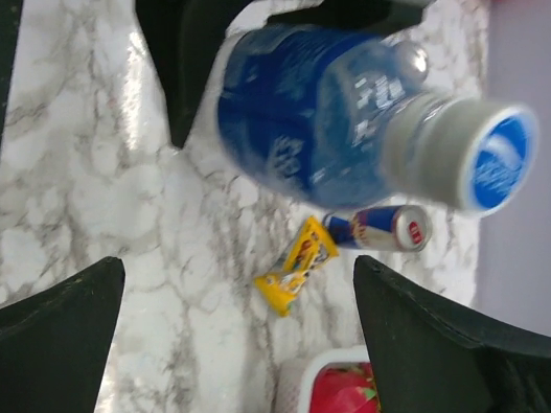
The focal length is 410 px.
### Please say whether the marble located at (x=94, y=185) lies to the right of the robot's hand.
no

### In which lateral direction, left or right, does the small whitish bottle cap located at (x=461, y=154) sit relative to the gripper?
right

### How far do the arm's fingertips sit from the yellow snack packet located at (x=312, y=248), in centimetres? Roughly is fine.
36 cm

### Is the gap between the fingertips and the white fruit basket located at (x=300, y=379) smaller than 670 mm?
yes

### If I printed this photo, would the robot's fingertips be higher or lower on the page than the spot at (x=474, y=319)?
higher

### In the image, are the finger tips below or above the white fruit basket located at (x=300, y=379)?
above

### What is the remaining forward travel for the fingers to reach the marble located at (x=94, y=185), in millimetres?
210 mm

